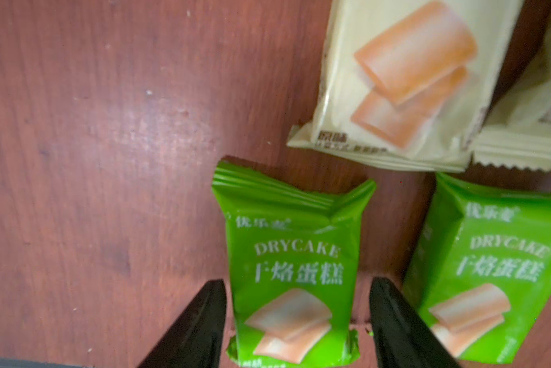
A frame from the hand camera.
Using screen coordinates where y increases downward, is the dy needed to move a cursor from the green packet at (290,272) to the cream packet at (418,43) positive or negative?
negative
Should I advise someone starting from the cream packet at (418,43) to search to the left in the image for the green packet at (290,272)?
yes
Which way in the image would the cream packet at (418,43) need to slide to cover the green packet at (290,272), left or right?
left
